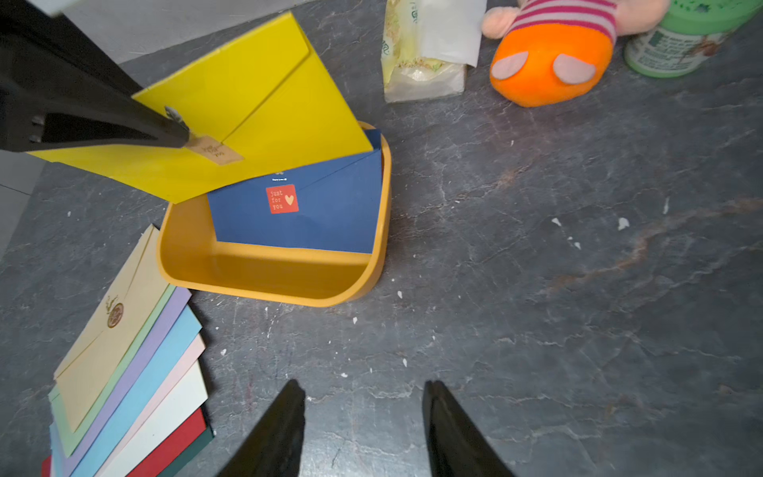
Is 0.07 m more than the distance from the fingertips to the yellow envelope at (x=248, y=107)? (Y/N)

N

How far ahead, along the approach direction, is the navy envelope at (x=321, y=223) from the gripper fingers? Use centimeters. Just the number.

17.4

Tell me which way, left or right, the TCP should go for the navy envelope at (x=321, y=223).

left

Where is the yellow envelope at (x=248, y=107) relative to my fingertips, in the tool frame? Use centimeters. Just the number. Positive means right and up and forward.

[-7.2, 8.2, 10.9]

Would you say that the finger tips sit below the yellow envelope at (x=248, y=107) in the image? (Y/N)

Y

